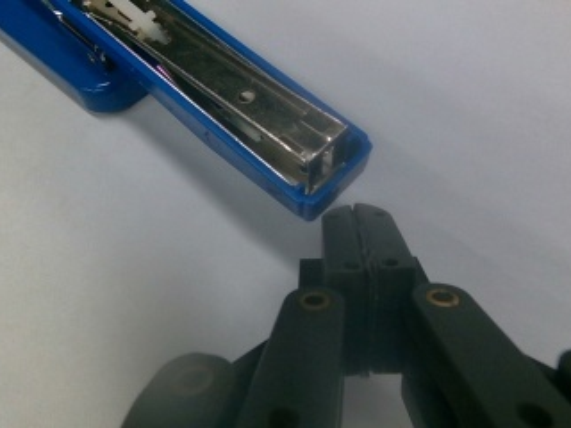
Q1. distance from point (238,27) to point (370,123), in centimetres? Answer in a sentence.
A1. I get 6.6 cm.

Q2. Where along the depth axis is point (479,252), counting from the camera, in centimetres? Answer in a sentence.
A2. I'd estimate 11.4 cm.

Q3. Point (473,113) is how far from the camera, in centimetres? Tell me briefly.
A3. About 13.4 cm from the camera.

Q4. Less than 26 cm from the camera: is that where point (97,159) is? Write 1 for yes and 0 for no.
A4. 1

Q5. What's the z-distance of point (514,172) from the camera, in centimetres? Tell me briefly.
A5. 12.4 cm.

Q6. Okay, how far behind point (313,371) does point (238,27) sit, in centimetres? Answer in a sentence.
A6. Point (238,27) sits 10.0 cm further back.

Q7. Distance of point (514,172) relative to point (479,252), in centimetres? Tell me briefly.
A7. Just about 3.3 cm.

